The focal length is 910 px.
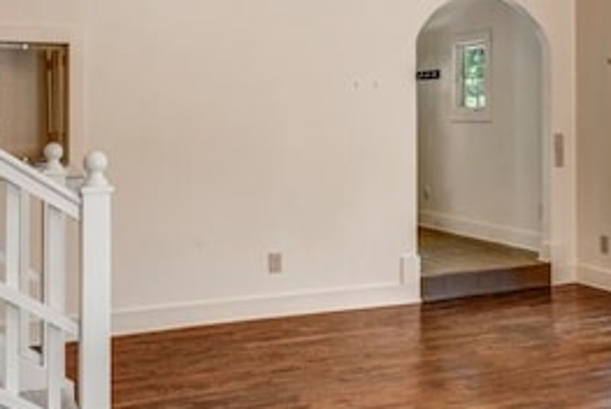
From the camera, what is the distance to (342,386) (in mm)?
4775

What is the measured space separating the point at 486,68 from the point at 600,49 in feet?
5.94

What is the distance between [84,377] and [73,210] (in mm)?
543

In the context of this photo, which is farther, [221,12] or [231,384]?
[221,12]

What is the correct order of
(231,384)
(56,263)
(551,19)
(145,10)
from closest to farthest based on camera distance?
1. (56,263)
2. (231,384)
3. (145,10)
4. (551,19)

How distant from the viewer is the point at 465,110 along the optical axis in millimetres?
8810

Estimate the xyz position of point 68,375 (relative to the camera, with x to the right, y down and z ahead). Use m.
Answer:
(-1.22, 0.88, 5.12)

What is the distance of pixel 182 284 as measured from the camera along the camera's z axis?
20.0 ft

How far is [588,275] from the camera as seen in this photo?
7.05 metres

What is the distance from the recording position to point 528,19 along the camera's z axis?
7.11 metres

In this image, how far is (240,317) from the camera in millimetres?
6236

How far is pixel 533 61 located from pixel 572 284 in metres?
1.99

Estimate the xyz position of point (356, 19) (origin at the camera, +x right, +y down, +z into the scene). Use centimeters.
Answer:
(36, -130, 636)

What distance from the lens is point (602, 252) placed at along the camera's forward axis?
6.89 meters

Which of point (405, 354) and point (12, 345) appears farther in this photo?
point (405, 354)

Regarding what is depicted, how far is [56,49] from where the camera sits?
19.0 ft

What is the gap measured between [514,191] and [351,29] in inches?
104

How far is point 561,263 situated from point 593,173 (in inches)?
30.7

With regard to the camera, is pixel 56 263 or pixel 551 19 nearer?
pixel 56 263

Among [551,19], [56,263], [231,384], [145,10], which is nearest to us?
[56,263]

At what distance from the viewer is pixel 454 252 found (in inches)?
313

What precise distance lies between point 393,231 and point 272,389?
2.14m

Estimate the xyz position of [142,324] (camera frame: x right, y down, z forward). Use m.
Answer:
(-0.99, 0.73, 5.99)
